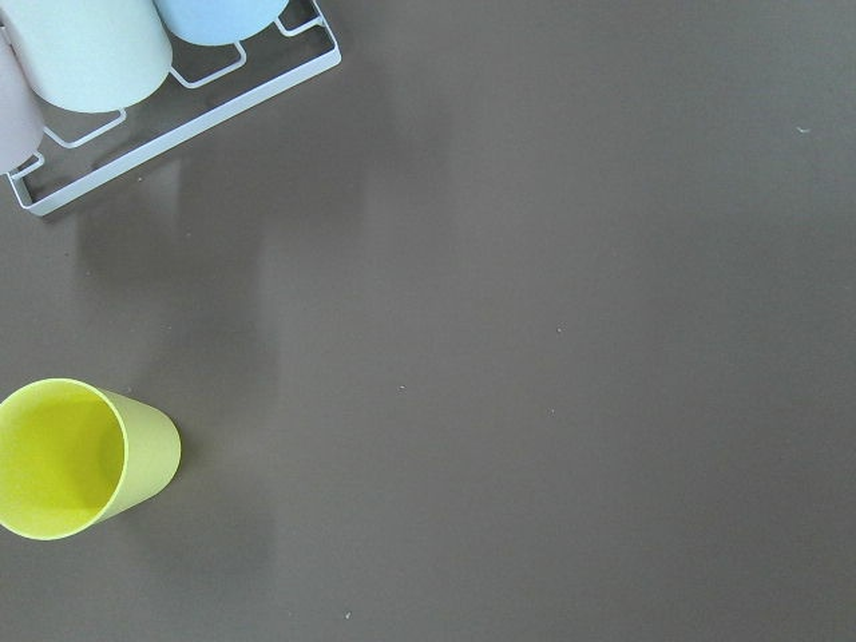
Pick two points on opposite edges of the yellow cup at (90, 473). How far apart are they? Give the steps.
Actual size ≈ 7.6 cm
Edge pixels: (90, 385), (90, 524)
Size in the image = 524 − 385 = 139 px
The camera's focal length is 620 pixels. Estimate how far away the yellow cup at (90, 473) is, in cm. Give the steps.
Distance = focal length × actual size ÷ size in the image = 620 × 7.6 ÷ 139 = 33.9 cm
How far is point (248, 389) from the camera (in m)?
0.383
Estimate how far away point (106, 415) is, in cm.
37.7
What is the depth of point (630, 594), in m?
0.353
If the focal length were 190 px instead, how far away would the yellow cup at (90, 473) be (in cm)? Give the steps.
Distance = focal length × actual size ÷ size in the image = 190 × 7.6 ÷ 139 = 10.4 cm
